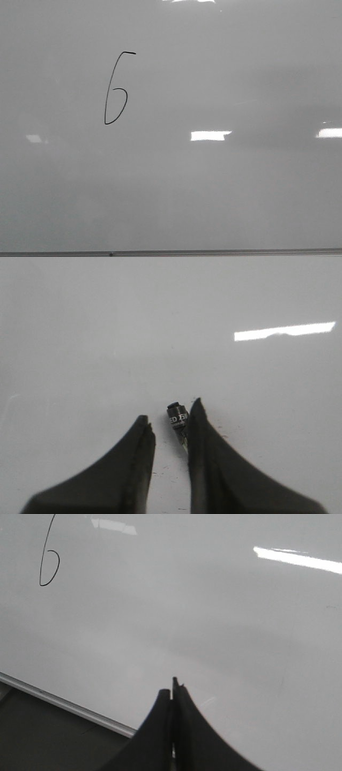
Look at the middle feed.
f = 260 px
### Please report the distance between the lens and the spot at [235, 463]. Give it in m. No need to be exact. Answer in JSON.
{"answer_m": 0.08}

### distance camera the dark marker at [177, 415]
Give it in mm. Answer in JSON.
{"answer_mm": 256}

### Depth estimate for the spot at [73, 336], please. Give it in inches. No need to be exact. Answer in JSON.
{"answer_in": 12}

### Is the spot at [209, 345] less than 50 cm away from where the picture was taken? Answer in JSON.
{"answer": true}

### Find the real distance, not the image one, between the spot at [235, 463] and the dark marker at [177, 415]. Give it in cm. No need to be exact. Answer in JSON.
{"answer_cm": 18}

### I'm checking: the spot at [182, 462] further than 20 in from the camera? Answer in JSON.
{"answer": false}

